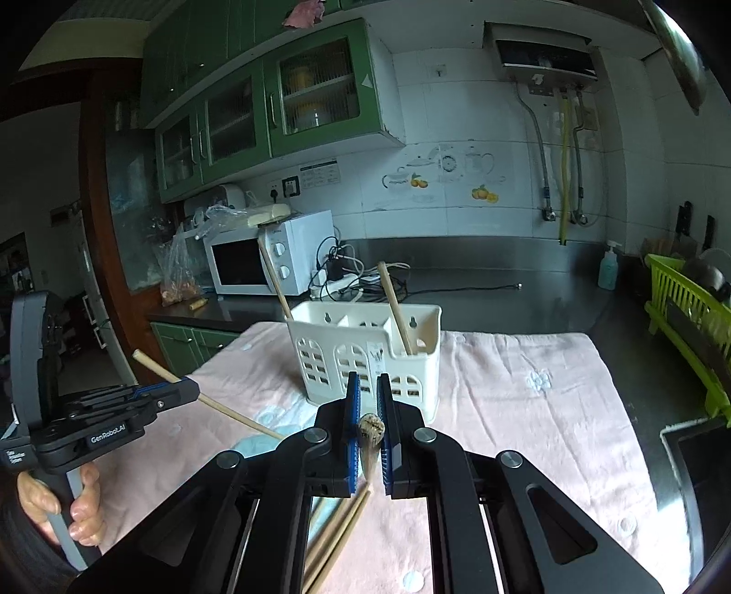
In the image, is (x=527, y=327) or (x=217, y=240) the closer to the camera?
(x=527, y=327)

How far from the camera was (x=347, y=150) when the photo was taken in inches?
35.22

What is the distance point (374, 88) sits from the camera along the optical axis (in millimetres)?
585

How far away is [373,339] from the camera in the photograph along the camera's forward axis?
1.021ft

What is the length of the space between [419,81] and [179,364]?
153.8 cm

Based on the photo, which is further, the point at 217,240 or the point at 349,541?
the point at 217,240

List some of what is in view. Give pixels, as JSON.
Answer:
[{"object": "sink", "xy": [699, 457]}]

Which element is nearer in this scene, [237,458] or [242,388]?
[237,458]

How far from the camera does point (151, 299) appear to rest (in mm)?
1068

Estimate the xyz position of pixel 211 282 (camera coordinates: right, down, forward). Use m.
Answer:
(-0.709, -0.134, 1.168)

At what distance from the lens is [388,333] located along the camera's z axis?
302 millimetres

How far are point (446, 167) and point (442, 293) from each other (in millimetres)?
485

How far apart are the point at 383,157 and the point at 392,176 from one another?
8.2 cm

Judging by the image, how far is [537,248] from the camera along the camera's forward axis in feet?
2.880

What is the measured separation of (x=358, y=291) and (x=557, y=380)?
25.16 inches

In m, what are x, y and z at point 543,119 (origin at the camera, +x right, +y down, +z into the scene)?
(0.638, -0.682, 0.671)

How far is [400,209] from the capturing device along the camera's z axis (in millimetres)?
1022

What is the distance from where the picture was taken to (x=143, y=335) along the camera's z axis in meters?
1.022
